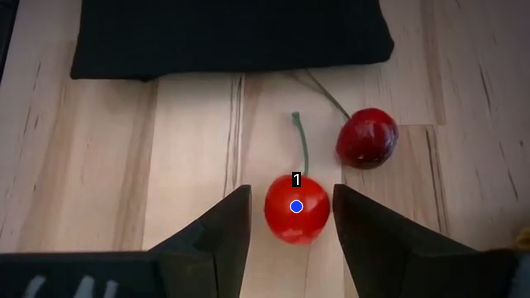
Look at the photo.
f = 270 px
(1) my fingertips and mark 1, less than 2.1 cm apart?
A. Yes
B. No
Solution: A.
